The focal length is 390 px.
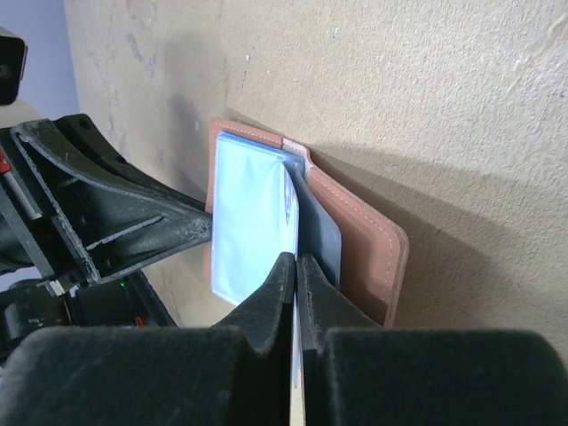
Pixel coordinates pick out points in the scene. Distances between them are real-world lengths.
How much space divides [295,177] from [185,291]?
229 millimetres

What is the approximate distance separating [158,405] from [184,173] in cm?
27.5

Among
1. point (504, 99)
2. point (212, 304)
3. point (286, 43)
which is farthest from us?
point (212, 304)

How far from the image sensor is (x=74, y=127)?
24.3 cm

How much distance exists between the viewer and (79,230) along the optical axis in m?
0.230

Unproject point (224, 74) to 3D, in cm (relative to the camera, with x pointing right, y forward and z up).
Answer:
(-3.3, 21.7, 7.7)

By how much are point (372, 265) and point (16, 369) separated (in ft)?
0.385

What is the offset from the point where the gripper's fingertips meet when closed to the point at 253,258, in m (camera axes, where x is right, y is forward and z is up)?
(-0.021, 0.052, -0.006)

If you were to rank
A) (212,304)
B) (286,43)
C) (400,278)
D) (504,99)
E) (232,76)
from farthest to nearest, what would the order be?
1. (212,304)
2. (232,76)
3. (286,43)
4. (400,278)
5. (504,99)

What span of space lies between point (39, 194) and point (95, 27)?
27.8 cm

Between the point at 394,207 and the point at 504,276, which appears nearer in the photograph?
the point at 504,276

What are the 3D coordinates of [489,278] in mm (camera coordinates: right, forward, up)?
(62, 113, -20)

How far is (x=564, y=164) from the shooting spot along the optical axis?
0.091 meters

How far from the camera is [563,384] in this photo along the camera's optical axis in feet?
0.099

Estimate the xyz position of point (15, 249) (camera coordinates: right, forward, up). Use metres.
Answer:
(-0.167, 0.244, -0.023)

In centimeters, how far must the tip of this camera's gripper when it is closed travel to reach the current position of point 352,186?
3.6

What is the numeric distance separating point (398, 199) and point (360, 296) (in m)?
0.040

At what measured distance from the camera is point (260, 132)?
195mm

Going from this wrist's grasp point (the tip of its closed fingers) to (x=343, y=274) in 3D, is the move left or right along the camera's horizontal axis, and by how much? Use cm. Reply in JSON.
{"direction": "right", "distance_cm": 1.9}

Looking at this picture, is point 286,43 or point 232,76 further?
point 232,76

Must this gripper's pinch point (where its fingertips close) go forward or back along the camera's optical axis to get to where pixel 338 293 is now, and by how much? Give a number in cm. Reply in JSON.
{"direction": "back", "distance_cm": 5.1}

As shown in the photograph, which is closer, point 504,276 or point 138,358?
point 138,358

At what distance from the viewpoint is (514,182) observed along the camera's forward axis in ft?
0.333

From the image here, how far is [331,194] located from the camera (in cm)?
15.1

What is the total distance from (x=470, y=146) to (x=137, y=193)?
0.180m

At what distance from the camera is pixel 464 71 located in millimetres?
107

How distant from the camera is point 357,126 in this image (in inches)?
5.66
